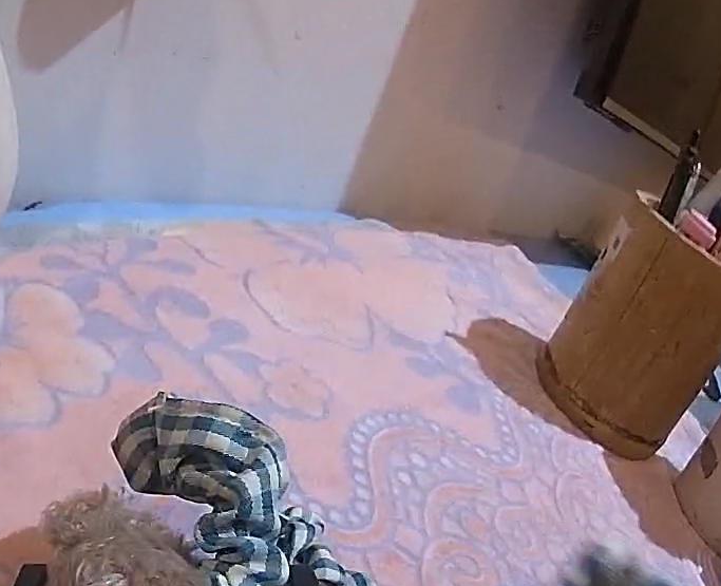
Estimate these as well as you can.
What's the z-distance of the surface at [216, 97] from the camera?
37.4 cm
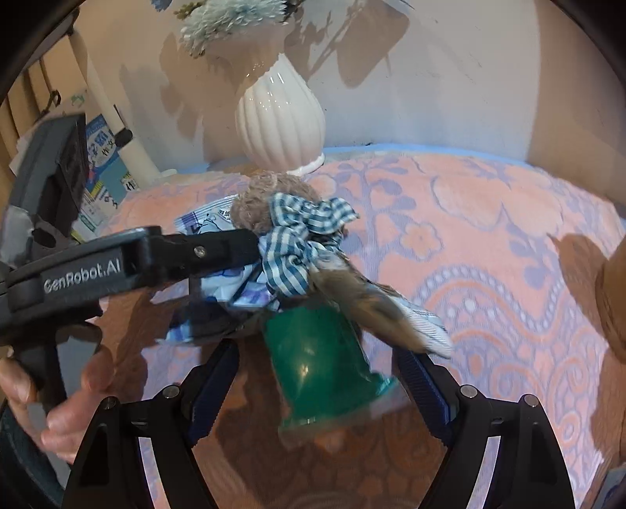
What's the z-distance of the surface at [315, 327] from the camera?
10.1 cm
